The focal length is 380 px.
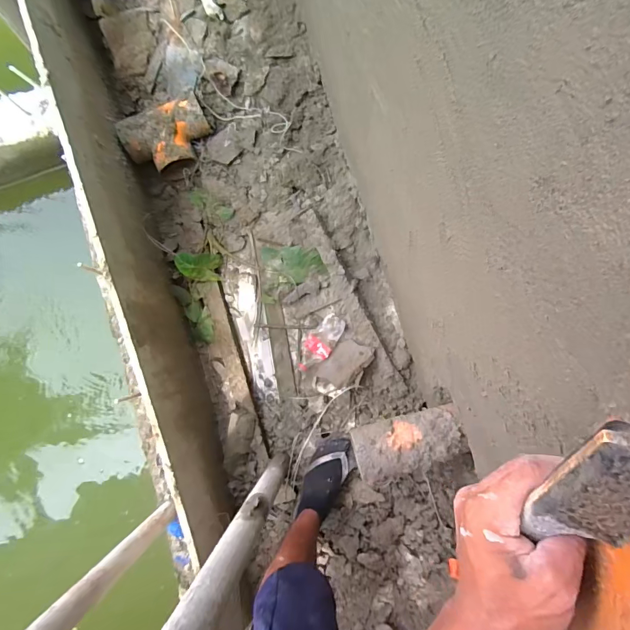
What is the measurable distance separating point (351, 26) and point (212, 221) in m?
0.654

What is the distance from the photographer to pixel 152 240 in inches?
40.48

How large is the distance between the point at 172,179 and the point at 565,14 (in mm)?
1139

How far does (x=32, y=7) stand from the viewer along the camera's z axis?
80.6 centimetres

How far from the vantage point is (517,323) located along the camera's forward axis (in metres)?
0.374

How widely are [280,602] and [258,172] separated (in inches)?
40.37

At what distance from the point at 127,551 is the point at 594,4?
3.233 ft

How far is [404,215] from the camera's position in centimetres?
66.2

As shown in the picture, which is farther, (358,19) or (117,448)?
(117,448)

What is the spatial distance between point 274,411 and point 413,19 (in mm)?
939

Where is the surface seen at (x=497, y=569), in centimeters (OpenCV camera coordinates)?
(11.3, 15.7, 23.5)

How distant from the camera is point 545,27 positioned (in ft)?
0.737

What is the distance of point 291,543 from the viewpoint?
0.728m

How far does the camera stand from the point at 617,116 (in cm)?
19.7

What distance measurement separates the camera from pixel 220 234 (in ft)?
3.719

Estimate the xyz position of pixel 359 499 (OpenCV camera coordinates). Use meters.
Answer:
(0.115, 0.472, 0.974)

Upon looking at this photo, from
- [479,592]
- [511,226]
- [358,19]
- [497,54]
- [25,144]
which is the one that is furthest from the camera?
[25,144]

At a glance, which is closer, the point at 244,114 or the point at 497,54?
the point at 497,54

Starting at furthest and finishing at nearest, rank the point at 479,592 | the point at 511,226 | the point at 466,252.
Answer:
the point at 466,252 > the point at 511,226 > the point at 479,592

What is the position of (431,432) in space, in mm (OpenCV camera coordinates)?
(249, 251, 813)

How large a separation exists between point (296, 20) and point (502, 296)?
44.16 inches

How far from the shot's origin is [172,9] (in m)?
1.118

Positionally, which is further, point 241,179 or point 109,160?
point 241,179
